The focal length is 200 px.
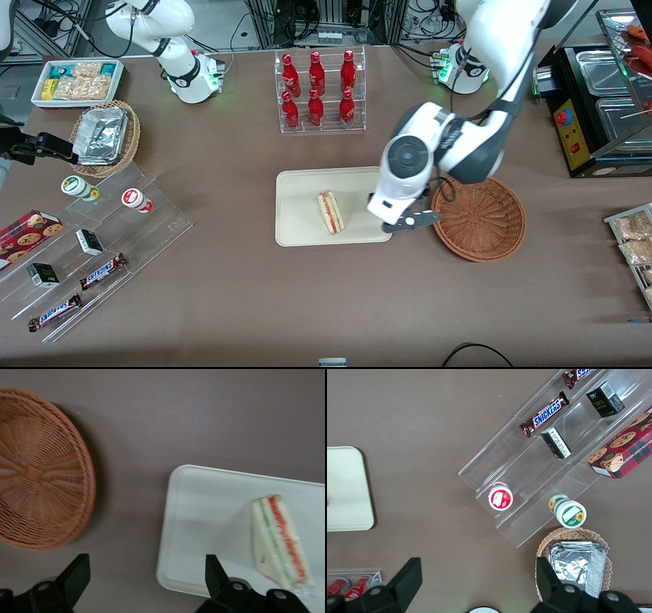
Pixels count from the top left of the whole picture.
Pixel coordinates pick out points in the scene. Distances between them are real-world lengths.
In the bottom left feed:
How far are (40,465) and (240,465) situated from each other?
0.379 m

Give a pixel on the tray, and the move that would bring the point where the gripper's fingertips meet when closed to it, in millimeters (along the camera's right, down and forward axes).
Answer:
(203, 521), offset (88, 0, 214)

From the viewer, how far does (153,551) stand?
0.409 meters

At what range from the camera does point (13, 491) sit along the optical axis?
1.336 ft

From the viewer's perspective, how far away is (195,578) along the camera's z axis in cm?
41.0

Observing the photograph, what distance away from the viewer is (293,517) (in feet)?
1.165

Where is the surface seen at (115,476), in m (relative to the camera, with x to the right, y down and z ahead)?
(-0.093, -0.032, 0.381)

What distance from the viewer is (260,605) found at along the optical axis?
3.79 inches

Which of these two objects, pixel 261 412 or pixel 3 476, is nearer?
pixel 261 412

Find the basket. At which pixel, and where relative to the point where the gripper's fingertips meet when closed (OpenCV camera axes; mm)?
[41,471], offset (-231, -97, 223)

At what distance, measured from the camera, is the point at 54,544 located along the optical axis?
37.1cm

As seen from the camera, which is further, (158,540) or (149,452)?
(158,540)

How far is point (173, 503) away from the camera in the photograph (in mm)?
377

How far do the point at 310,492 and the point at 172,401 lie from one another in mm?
287

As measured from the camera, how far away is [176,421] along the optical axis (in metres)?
0.343

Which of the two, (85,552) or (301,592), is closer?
(301,592)

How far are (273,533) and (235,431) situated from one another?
7.03 inches

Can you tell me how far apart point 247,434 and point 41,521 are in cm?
43.9

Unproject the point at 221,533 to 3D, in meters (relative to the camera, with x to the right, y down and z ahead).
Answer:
(0.111, 0.078, 0.380)
